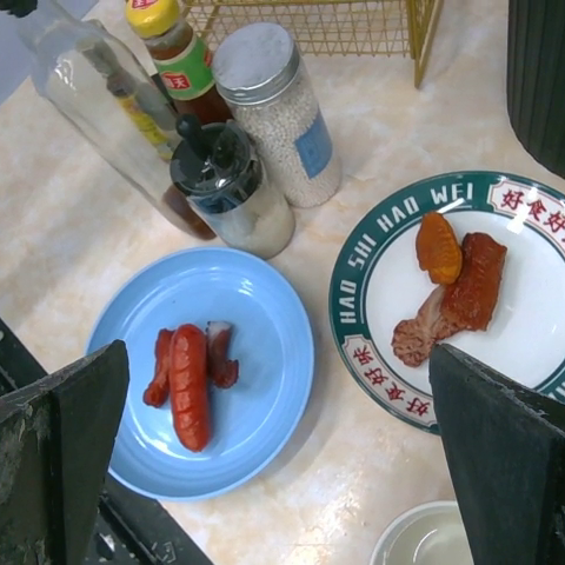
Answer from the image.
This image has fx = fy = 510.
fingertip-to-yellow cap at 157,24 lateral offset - 7.7 cm left
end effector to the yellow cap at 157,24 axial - 24.0 cm
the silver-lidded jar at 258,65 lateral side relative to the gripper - left
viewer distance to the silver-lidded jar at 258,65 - 32.0 cm
